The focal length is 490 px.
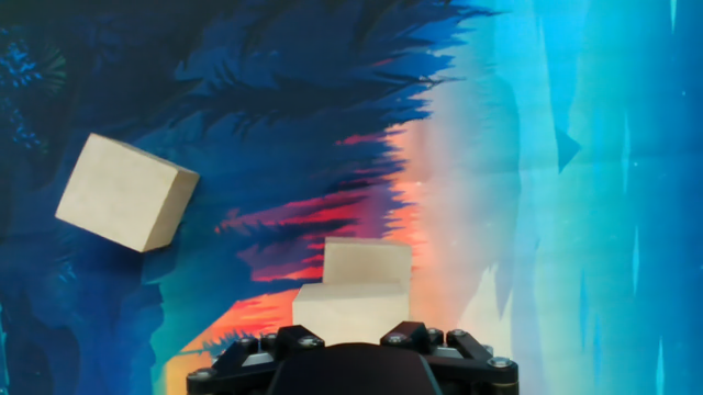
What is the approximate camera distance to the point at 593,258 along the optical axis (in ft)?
1.333

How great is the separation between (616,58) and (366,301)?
0.312m

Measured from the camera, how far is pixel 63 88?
0.374 m

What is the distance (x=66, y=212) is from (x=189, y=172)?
8.0cm

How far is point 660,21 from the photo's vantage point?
16.15 inches

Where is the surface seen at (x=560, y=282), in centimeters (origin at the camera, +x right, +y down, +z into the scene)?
(16.6, 6.3, 40.4)

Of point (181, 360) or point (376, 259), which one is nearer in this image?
point (376, 259)

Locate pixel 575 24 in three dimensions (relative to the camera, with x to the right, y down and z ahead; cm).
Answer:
(17.8, -14.6, 40.4)

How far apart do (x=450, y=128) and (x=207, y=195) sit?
7.81 inches

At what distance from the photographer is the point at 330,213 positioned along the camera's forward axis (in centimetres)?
38.9

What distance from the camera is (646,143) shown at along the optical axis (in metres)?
0.409

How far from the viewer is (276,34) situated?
38.6 centimetres

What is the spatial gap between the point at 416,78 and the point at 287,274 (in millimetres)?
186

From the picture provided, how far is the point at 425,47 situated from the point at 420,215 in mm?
133

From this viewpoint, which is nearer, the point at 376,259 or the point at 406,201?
the point at 376,259

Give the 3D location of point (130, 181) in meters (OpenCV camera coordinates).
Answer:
(-0.145, -0.015, 0.320)

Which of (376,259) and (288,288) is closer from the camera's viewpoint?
(376,259)

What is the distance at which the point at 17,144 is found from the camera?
37.2cm

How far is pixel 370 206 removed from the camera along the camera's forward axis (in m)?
0.391

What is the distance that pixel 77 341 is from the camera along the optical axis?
0.375 metres

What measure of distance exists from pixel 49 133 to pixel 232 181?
0.457ft
